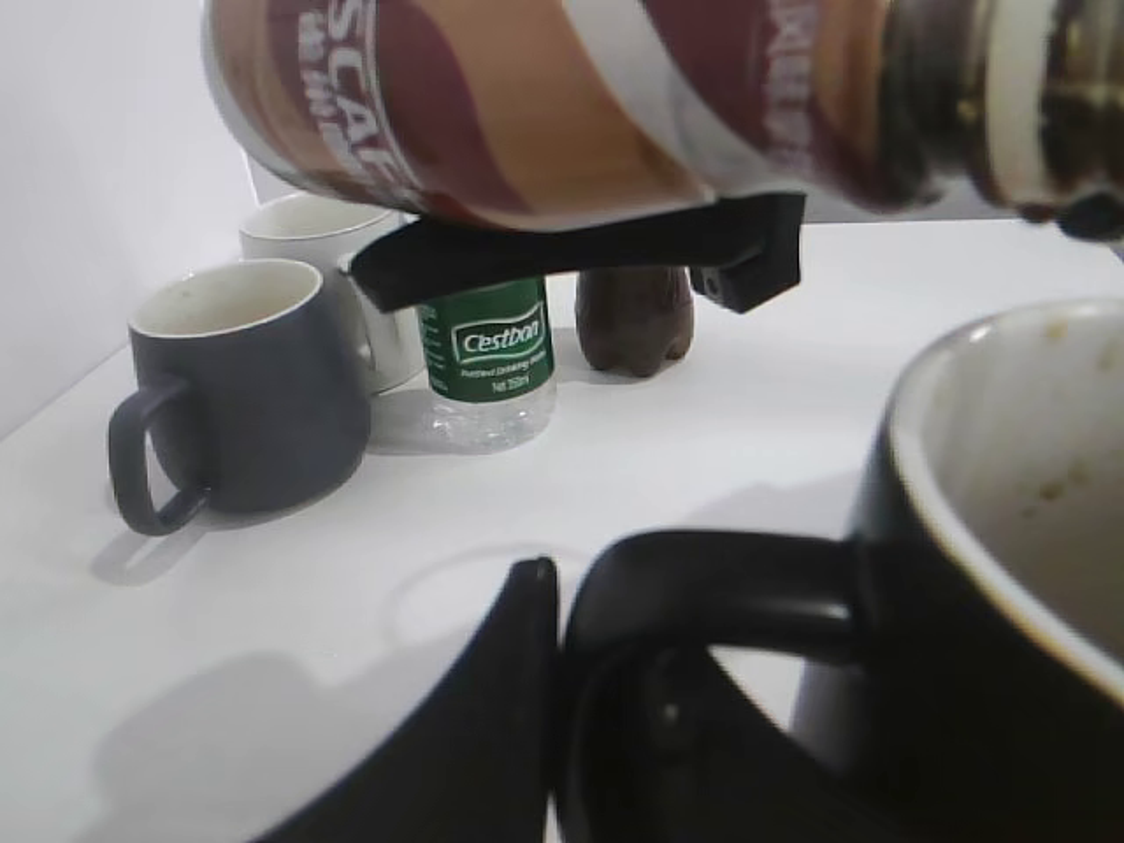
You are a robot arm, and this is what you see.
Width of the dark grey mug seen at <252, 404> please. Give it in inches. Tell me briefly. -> 3.8 in wide.
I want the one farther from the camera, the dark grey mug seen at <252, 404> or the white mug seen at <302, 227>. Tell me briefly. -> The white mug.
